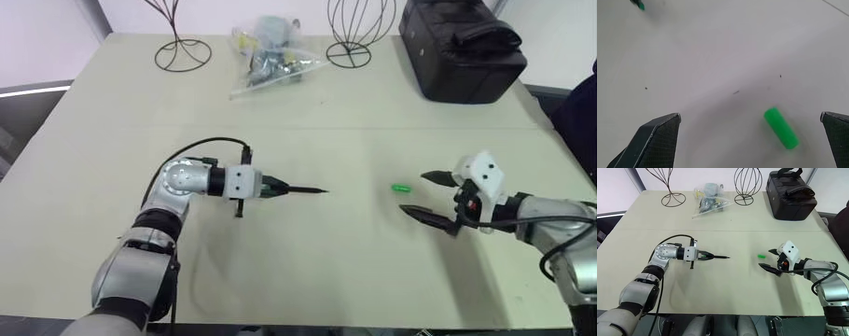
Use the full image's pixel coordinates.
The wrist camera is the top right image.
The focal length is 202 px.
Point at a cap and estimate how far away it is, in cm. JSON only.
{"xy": [781, 128], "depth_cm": 15.0}
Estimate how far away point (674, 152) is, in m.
0.092
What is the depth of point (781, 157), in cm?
14.2
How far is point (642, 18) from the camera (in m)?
0.226
